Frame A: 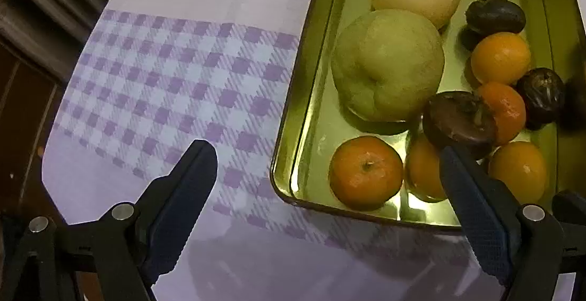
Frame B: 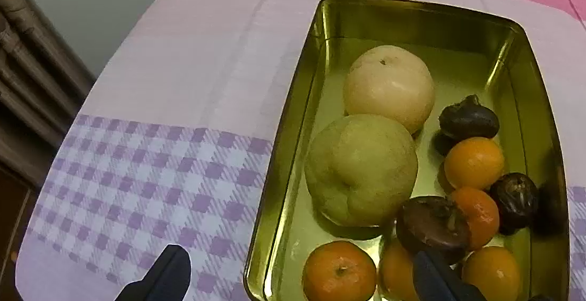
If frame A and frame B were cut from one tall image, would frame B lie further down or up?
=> up
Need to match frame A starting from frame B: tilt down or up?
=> down
